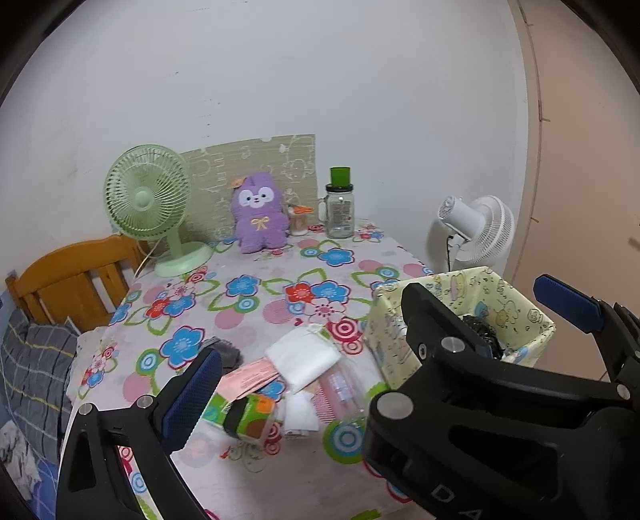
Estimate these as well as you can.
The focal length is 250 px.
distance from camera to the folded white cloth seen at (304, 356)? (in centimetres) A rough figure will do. approx. 28 centimetres
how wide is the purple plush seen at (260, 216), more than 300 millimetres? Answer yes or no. no
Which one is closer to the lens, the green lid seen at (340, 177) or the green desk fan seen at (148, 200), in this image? the green desk fan
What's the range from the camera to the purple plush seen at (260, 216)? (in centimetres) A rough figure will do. approx. 58 centimetres
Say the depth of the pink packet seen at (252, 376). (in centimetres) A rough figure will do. approx. 27 centimetres
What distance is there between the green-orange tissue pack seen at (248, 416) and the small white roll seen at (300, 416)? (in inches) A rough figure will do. approx. 2 inches
